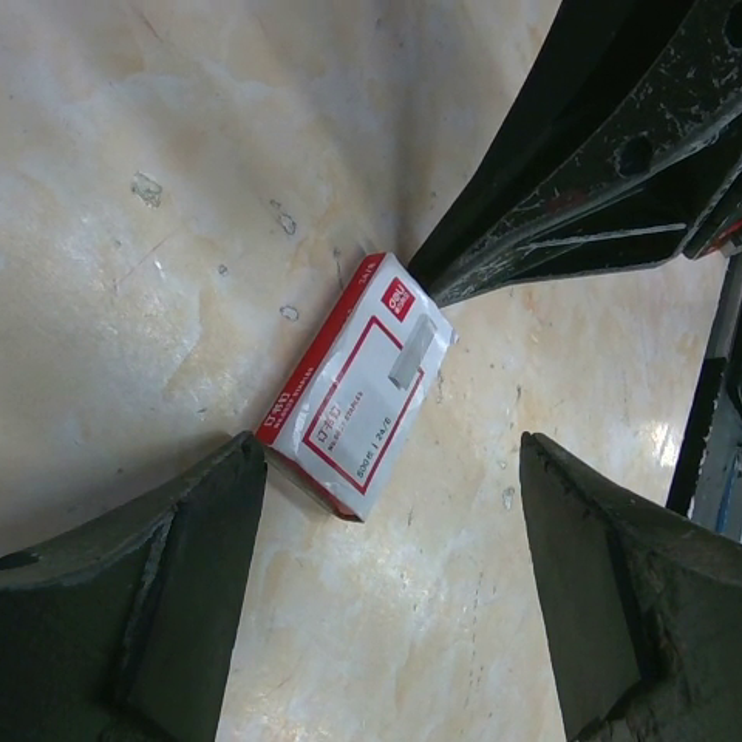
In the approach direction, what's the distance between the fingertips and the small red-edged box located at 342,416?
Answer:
0.013 metres
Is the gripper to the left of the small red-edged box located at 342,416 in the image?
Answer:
No
